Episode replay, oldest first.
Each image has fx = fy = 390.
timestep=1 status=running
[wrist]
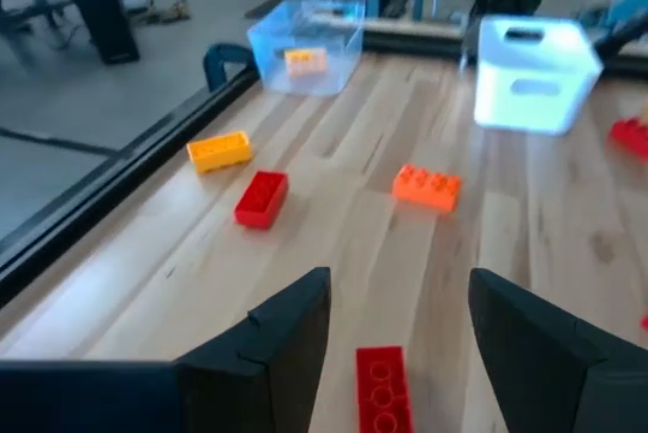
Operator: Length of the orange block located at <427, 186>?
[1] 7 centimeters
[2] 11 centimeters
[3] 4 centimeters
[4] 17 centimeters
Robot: [1] 7 centimeters
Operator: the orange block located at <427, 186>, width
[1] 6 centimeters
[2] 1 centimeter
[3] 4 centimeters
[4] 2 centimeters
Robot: [3] 4 centimeters
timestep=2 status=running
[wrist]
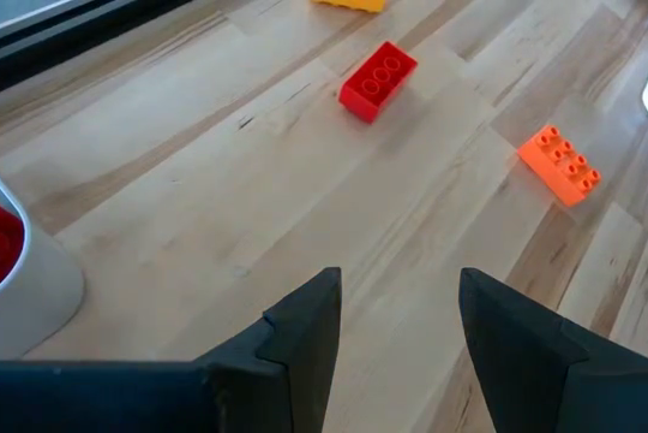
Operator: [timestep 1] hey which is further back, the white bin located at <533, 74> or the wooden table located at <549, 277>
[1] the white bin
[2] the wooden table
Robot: [1] the white bin
